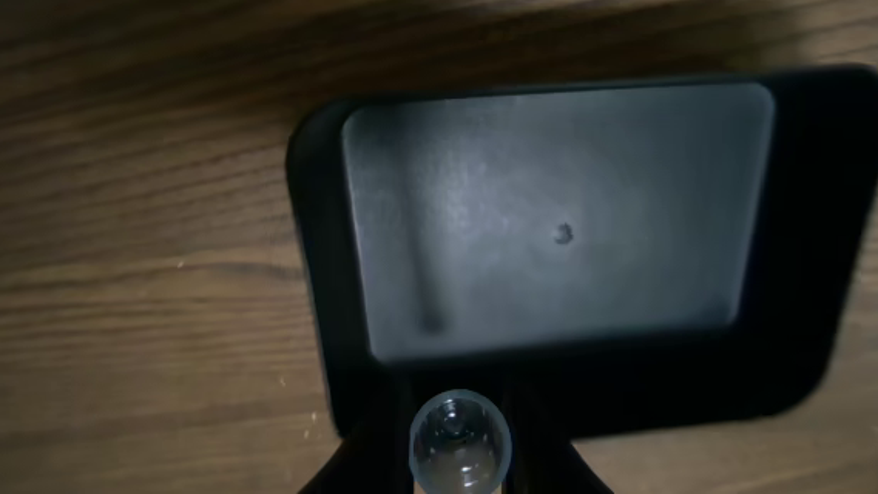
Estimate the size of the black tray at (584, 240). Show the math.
Real size ≈ 18.8 cm
Edges: (311, 276), (859, 242)
Apparent size = sqrt((859 - 311)^2 + (276 - 242)^2) = 549 px
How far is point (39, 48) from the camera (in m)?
0.16
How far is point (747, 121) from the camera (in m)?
0.19
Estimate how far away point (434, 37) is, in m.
0.17
